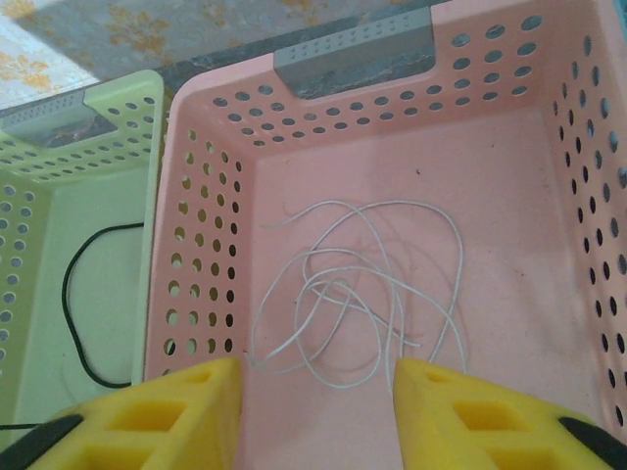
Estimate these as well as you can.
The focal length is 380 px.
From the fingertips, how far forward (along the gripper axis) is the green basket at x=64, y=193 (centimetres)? 25.9 cm
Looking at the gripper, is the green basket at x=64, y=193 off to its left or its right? left
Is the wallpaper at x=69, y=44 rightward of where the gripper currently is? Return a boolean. false
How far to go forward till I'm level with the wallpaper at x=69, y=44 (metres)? 0.306 m
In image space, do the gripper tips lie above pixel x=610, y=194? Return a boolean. false
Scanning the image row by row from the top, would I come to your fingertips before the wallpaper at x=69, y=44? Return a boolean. false
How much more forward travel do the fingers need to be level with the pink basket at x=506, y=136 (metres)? 0.159 m
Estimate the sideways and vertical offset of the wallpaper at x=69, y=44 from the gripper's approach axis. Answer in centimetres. 22.0 cm left and 7.5 cm up
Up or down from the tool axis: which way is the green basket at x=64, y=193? down
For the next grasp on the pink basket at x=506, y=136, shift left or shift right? right
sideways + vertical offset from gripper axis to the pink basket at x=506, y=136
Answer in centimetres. 11.1 cm right and 2.5 cm up
